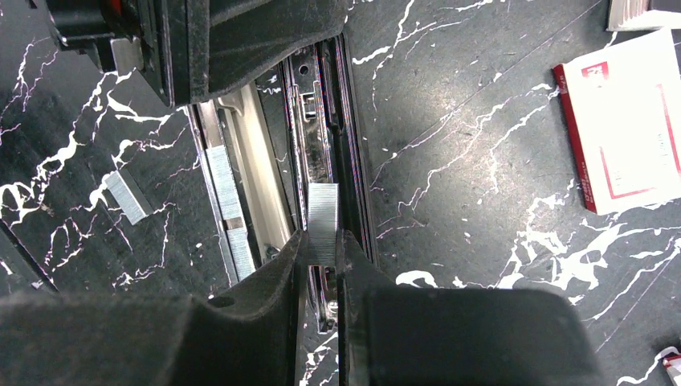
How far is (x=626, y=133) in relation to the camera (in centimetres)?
14.4

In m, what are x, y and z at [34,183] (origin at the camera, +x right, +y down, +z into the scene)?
(-0.203, -0.008, 0.227)

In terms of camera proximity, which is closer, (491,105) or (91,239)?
(491,105)

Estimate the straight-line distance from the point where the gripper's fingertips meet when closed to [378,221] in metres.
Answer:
0.044

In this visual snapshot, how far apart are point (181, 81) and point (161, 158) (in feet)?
0.435

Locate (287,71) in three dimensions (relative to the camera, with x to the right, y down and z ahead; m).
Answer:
(-0.024, -0.055, 0.154)

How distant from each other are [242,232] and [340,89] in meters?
0.083

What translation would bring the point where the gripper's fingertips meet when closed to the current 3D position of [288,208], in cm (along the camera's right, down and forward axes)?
(-2.2, -1.1, 4.7)

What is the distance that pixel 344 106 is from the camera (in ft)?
0.551

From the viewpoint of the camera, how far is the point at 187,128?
198 mm

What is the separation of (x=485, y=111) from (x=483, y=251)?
0.069 meters

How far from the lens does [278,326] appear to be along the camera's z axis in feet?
0.225

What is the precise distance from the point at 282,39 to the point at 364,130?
2.64 inches

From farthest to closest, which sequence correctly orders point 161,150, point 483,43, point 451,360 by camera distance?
point 161,150
point 483,43
point 451,360

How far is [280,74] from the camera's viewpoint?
173mm

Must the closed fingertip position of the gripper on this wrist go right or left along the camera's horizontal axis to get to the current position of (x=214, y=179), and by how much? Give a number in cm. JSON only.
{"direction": "left", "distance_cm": 5.3}

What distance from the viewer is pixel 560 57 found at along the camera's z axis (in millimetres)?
154

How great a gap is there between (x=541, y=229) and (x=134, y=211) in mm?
223

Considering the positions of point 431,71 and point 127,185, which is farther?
point 127,185

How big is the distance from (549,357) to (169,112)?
0.214 metres

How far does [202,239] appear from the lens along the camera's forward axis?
20.8 centimetres

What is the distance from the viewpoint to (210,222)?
0.205 m

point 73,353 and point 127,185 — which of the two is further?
point 127,185

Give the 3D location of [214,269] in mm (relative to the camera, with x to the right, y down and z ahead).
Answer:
(-76, 44, 210)

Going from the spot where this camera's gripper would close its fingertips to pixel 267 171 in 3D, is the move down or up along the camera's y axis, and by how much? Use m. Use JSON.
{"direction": "up", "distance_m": 0.031}

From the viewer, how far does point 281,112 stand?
0.185 m

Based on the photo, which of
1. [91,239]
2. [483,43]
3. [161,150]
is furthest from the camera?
[91,239]
